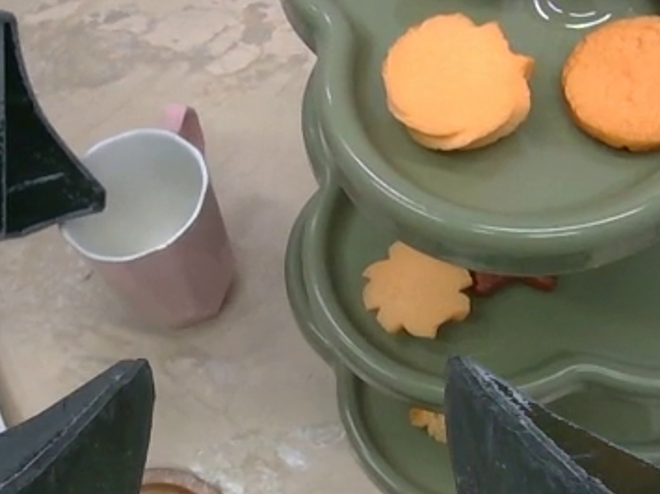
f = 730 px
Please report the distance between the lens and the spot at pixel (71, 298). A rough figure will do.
48 cm

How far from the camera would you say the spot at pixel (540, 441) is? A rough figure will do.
10 cm

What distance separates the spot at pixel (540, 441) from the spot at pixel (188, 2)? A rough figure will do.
58 cm

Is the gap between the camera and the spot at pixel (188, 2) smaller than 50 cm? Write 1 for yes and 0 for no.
0

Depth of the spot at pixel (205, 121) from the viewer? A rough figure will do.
55 cm

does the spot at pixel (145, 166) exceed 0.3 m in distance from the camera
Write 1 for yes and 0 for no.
1

